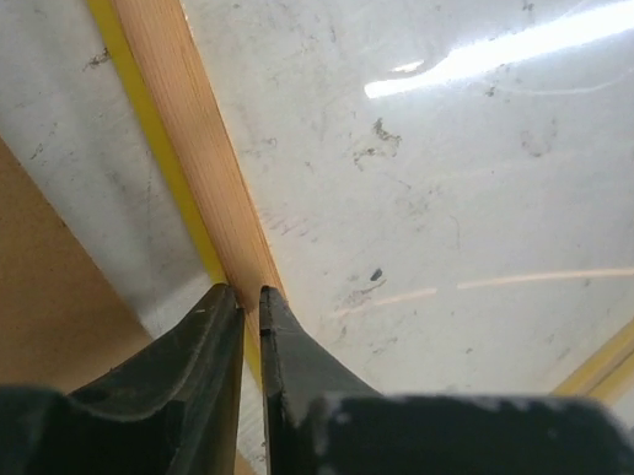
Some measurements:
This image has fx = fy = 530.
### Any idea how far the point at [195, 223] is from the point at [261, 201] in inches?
Around 1 inch.

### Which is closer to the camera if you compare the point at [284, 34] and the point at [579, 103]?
The point at [284, 34].

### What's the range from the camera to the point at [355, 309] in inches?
Around 8 inches.

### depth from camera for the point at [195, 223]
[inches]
Around 6 inches.

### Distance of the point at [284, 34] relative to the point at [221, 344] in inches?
Around 4 inches.

